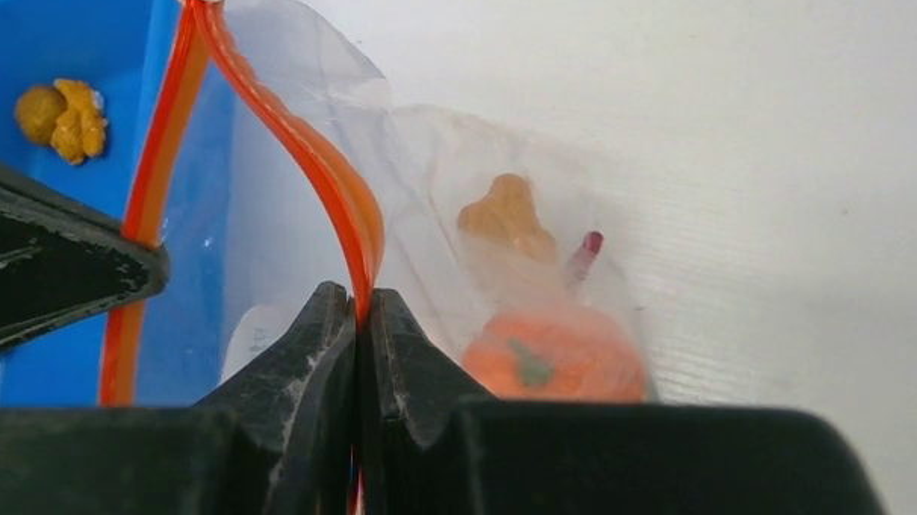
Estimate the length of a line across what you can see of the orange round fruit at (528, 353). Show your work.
True size ~ 9.7 cm
Endpoints: (463, 353), (640, 353)
Size in pixels = 640 - 463 = 177 px
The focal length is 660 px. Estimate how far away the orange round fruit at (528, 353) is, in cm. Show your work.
Distance = focal length * true size / size in pixels = 660 * 9.7 / 177 = 36.2 cm
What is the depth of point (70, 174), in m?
0.63
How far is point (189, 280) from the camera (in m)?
0.48
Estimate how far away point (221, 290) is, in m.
0.50
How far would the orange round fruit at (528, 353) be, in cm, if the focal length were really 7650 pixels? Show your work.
Distance = focal length * true size / size in pixels = 7650 * 9.7 / 177 = 419.2 cm
